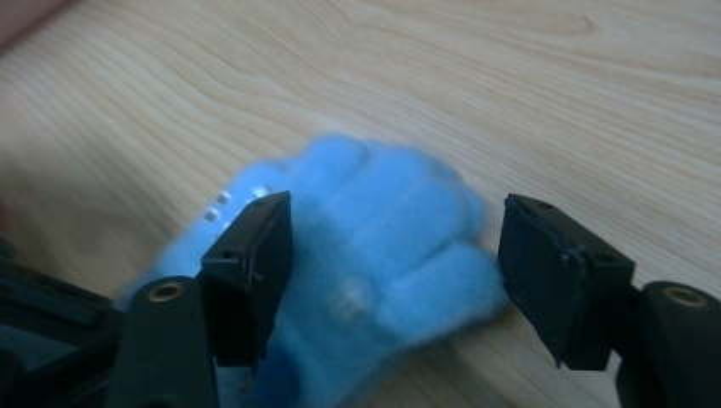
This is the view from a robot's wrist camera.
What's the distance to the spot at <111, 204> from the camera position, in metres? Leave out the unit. 0.149
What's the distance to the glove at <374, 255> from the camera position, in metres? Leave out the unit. 0.105
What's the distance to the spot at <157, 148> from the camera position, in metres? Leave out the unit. 0.158
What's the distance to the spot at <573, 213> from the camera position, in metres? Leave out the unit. 0.115
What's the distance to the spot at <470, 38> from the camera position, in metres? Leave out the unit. 0.156
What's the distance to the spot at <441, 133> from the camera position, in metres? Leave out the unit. 0.137
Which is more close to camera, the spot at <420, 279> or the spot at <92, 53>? spot at <420, 279>
